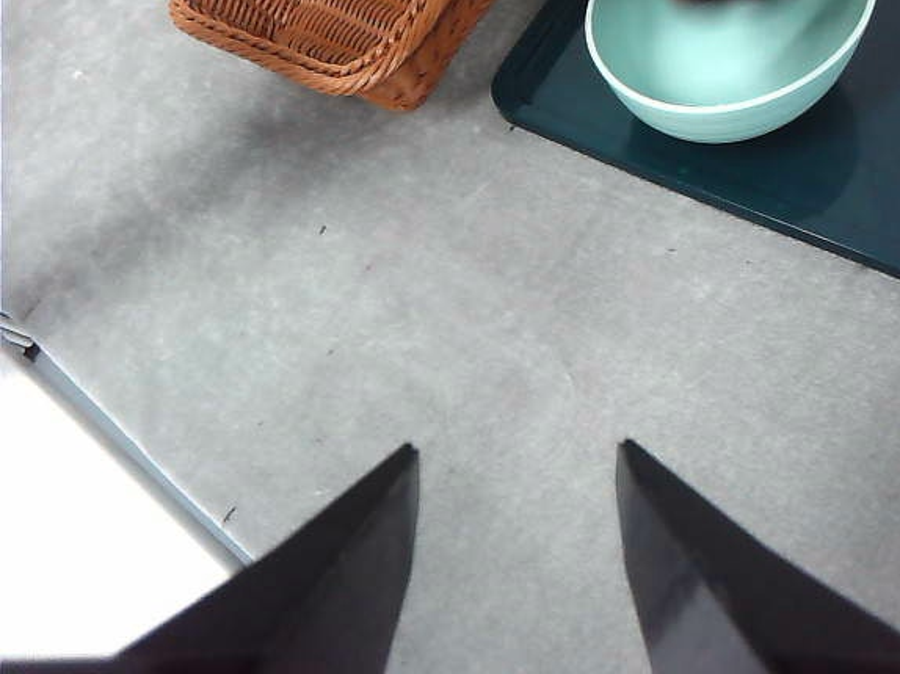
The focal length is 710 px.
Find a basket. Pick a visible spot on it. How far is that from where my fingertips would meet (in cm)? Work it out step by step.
Where the fingertips would meet: pixel (519, 465), depth ~ 12.3 cm
Basket: pixel (336, 16), depth ~ 45.8 cm
Ahead = object depth - fingertip depth = 45.8 - 12.3 = 33.5 cm
Right of the fingertips ~ -11.6 cm
Down from the fingertips ~ -21.0 cm
Total distance = sqrt(ahead**2 + right**2 + down**2) = sqrt(33.5**2 + (-11.6)**2 + (-21.0)**2) = 41.2 cm
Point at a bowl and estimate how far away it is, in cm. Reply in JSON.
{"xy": [718, 71], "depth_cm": 35.3}
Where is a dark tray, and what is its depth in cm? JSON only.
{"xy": [886, 179], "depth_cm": 30.7}
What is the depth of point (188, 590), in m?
0.340
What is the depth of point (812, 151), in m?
0.324
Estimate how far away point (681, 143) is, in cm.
34.9
